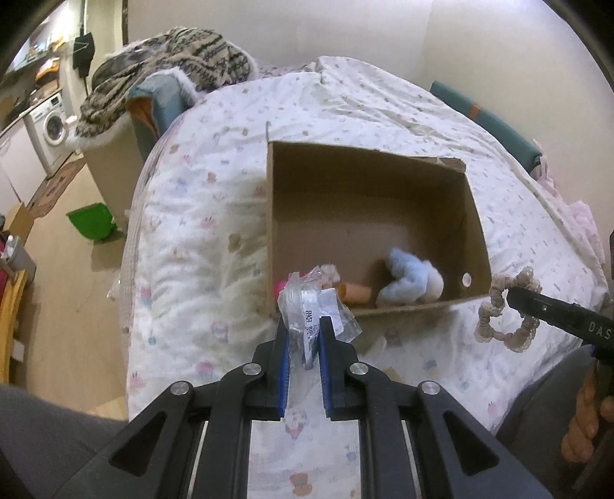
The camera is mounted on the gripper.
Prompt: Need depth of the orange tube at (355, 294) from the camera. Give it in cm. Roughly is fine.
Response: 28

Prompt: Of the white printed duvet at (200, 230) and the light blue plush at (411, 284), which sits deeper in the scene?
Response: white printed duvet

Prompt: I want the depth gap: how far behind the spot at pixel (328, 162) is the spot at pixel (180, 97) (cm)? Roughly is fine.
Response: 18

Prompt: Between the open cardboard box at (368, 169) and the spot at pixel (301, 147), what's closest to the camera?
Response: spot at pixel (301, 147)

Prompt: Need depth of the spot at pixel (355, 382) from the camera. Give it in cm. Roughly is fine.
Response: 7

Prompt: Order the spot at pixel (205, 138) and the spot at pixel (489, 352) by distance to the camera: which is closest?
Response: spot at pixel (489, 352)

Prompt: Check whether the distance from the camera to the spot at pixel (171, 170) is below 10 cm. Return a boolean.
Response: false

